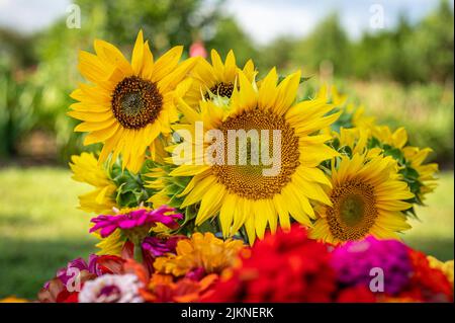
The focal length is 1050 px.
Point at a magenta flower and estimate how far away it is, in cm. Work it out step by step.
Pixel: (135, 220)
Edges: (90, 229), (181, 215)
Size in pixels = √((181 - 90)² + (229 - 215)²) = 92 px
Real size ≈ 8.0 cm
Depth = focal length × real size / size in pixels = 1050 × 8.0 / 92 = 91.3 cm
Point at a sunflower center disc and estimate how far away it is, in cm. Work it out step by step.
Pixel: (252, 168)
Edges: (246, 197), (270, 111)
Size in pixels = √((270 - 246)² + (197 - 111)²) = 89 px
Real size ≈ 8.4 cm
Depth = focal length × real size / size in pixels = 1050 × 8.4 / 89 = 99.1 cm
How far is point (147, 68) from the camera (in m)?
1.026
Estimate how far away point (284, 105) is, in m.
0.982
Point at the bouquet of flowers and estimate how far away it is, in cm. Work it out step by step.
Pixel: (239, 189)
Edges: (75, 156), (451, 262)
Size in pixels = √((451 - 75)² + (262 - 156)²) = 391 px
Real size ≈ 36.6 cm
Depth = focal length × real size / size in pixels = 1050 × 36.6 / 391 = 98.3 cm
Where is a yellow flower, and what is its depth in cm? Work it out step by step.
Pixel: (252, 178)
Edges: (223, 235), (298, 73)
Size in pixels = √((298 - 223)² + (235 - 73)²) = 179 px
Real size ≈ 16.6 cm
Depth = focal length × real size / size in pixels = 1050 × 16.6 / 179 = 97.4 cm
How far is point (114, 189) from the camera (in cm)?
110.6
